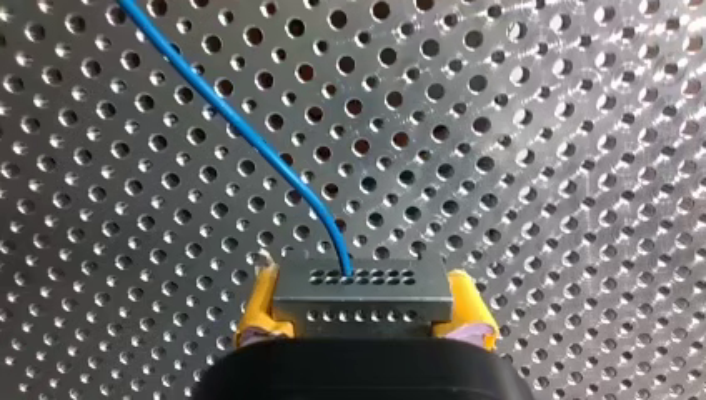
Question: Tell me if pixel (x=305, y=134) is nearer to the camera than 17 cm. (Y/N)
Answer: N

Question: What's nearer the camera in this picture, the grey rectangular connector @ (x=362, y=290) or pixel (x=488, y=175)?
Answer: the grey rectangular connector @ (x=362, y=290)

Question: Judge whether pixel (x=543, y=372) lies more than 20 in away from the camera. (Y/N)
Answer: N

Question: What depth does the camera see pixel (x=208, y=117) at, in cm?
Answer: 25.1 cm

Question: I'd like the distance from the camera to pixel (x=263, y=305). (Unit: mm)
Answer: 129 mm

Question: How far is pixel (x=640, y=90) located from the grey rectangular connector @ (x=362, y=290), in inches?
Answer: 7.7 in

